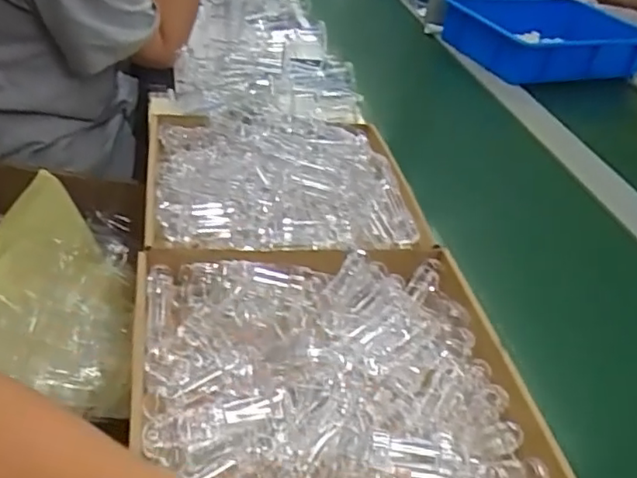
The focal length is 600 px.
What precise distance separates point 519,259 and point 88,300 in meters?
0.80

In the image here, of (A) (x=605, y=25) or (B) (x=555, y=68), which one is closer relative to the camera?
(B) (x=555, y=68)

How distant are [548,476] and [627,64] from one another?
1.18m

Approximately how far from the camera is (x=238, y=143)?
28.76 inches

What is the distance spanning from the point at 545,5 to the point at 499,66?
31.8 centimetres

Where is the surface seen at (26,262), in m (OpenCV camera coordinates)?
(-0.413, 0.034, 0.829)

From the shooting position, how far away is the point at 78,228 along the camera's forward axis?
870 millimetres

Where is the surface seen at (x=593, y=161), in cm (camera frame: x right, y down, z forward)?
(44.7, -12.9, 100.7)

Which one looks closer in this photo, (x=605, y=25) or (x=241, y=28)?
(x=241, y=28)

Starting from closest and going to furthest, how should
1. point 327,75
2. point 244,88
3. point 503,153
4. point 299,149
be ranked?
point 299,149, point 244,88, point 327,75, point 503,153

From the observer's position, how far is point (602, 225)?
41.20 inches

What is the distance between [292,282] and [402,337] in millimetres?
108

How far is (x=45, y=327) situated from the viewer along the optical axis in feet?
2.62

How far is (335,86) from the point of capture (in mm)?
954

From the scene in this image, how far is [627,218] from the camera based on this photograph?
98.8 cm

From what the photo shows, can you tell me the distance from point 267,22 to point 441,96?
0.48 metres

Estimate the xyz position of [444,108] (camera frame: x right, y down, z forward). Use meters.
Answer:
(0.294, -0.307, 1.407)

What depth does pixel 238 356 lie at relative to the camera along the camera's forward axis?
0.49 m

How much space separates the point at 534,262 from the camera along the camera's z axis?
3.884 ft

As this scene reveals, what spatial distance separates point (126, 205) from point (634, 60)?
1.16m

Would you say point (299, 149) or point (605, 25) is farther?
point (605, 25)

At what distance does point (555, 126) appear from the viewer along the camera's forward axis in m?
1.05

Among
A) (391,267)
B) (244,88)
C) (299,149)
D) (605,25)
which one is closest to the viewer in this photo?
(391,267)
